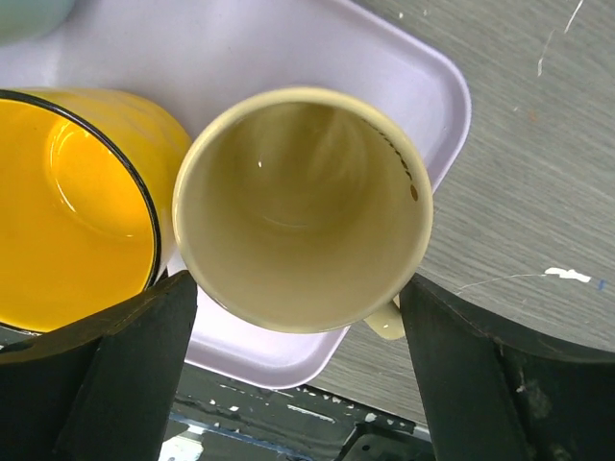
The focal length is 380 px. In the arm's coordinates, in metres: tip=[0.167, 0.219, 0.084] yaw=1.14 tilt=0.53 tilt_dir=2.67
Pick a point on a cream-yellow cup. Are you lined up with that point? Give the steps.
Cream-yellow cup: pixel (304, 206)
Spot straight below the gripper: (296, 277)
Error right in the image ≈ 0.004 m
Error up in the image ≈ 0.014 m
Image right, in the arm's axes = (cos(yaw), sin(yaw)) = (cos(1.14), sin(1.14)) = (0.418, 0.909)
Image up, in the arm's axes = (-sin(yaw), cos(yaw)) = (-0.909, 0.418)
Move = error right × image right + error up × image up = 0.004 × (0.418, 0.909) + 0.014 × (-0.909, 0.418) = (-0.011, 0.009) m
Goal = tip + move = (0.167, 0.219) + (-0.011, 0.009) = (0.156, 0.228) m
Length of the move = √((-0.011)² + 0.009²) = 0.014 m
Lined up (within 0.02 m)? 0.014 < 0.02, so yes
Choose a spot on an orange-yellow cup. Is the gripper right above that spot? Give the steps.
Orange-yellow cup: pixel (90, 157)
Spot straight below the gripper: (296, 277)
Error right in the image ≈ -0.101 m
Error up in the image ≈ 0.040 m
Image right, in the arm's axes = (cos(yaw), sin(yaw)) = (cos(1.14), sin(1.14)) = (0.418, 0.909)
Image up, in the arm's axes = (-sin(yaw), cos(yaw)) = (-0.909, 0.418)
Move = error right × image right + error up × image up = -0.101 × (0.418, 0.909) + 0.040 × (-0.909, 0.418) = (-0.079, -0.075) m
Goal = tip + move = (0.167, 0.219) + (-0.079, -0.075) = (0.088, 0.144) m
Length of the move = √((-0.079)² + (-0.075)²) = 0.109 m
Lined up (within 0.02 m)? 0.109 ≥ 0.02, so no
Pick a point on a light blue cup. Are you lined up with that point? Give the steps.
Light blue cup: pixel (24, 18)
Spot straight below the gripper: (296, 277)
Error right in the image ≈ -0.104 m
Error up in the image ≈ 0.097 m
Image right, in the arm's axes = (cos(yaw), sin(yaw)) = (cos(1.14), sin(1.14)) = (0.418, 0.909)
Image up, in the arm's axes = (-sin(yaw), cos(yaw)) = (-0.909, 0.418)
Move = error right × image right + error up × image up = -0.104 × (0.418, 0.909) + 0.097 × (-0.909, 0.418) = (-0.132, -0.054) m
Goal = tip + move = (0.167, 0.219) + (-0.132, -0.054) = (0.035, 0.165) m
Length of the move = √((-0.132)² + (-0.054)²) = 0.143 m
Lined up (within 0.02 m)? 0.143 ≥ 0.02, so no
